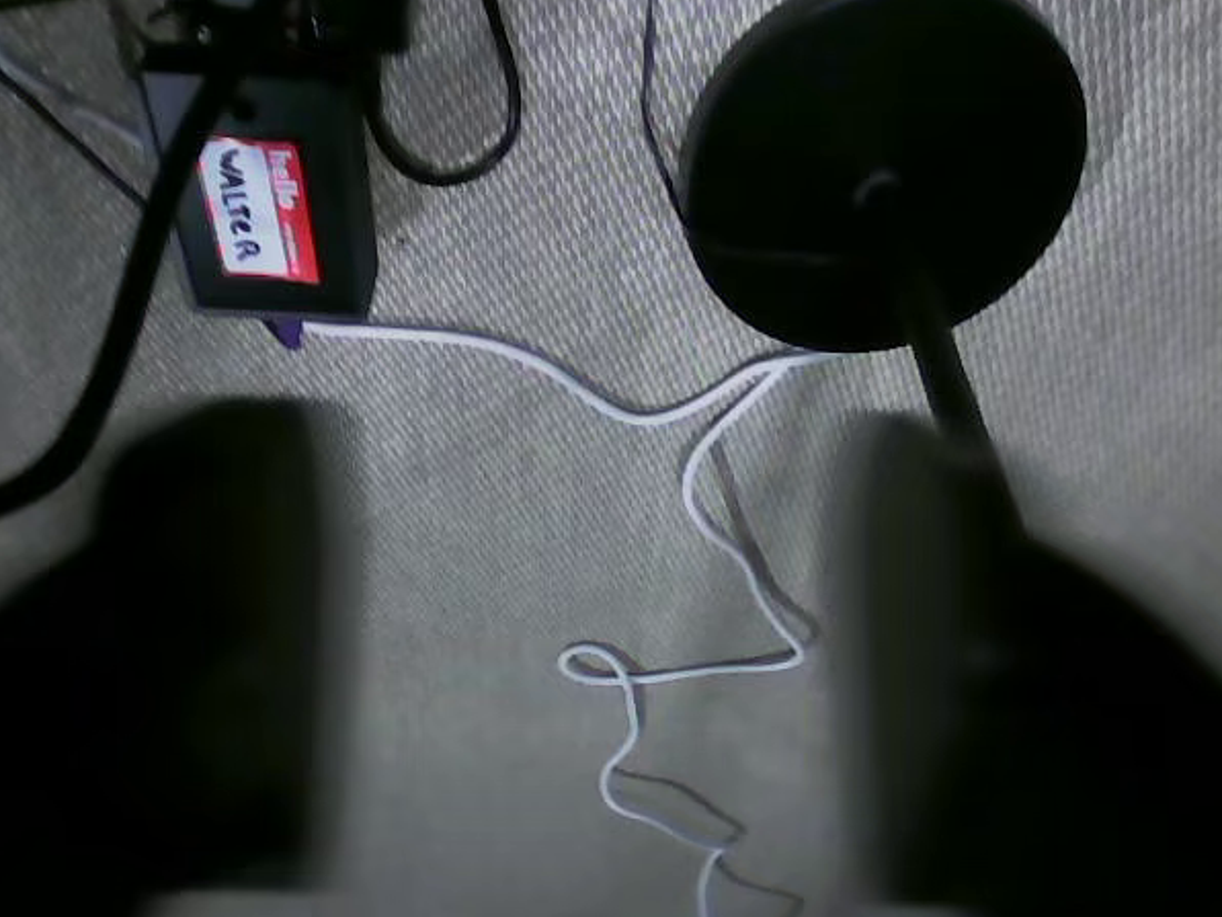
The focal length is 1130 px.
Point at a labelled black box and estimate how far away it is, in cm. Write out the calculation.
Location: (267, 208)
Edges: (276, 70), (276, 316)
Size in pixels = 316 - 70 = 246 px
Real size ~ 12.7 cm
Distance from the camera = focal length * real size / size in pixels = 1130 * 12.7 / 246 = 58.3 cm
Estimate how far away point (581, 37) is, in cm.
60.5
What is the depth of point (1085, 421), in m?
0.815
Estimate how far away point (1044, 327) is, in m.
0.750
